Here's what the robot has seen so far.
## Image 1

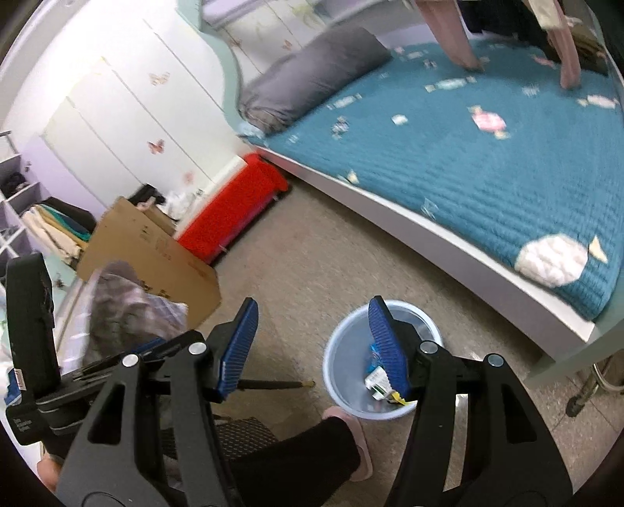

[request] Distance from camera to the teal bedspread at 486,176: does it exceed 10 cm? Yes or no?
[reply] yes
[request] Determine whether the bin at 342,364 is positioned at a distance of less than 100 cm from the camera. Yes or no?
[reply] yes
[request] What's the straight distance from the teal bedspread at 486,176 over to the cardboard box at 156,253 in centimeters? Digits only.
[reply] 133.7
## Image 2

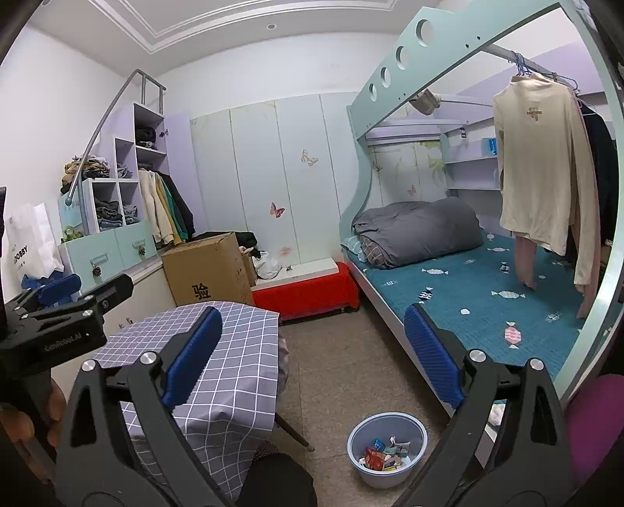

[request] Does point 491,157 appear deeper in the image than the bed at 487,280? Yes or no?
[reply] yes
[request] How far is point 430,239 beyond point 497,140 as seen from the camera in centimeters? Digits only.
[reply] 75.6
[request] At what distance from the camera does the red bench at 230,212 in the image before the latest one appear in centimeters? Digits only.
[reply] 148.4
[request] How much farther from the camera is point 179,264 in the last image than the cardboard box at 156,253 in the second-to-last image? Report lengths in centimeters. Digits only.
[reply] 24.2
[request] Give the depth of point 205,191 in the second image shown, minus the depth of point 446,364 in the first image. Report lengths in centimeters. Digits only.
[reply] 185.1
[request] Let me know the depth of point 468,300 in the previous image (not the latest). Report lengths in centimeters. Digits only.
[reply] 59.5
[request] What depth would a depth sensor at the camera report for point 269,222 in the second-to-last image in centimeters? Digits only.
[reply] 154.7
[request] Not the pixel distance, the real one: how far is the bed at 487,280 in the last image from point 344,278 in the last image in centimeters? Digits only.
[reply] 104.7
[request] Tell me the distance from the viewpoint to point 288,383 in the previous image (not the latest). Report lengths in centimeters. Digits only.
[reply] 62.8
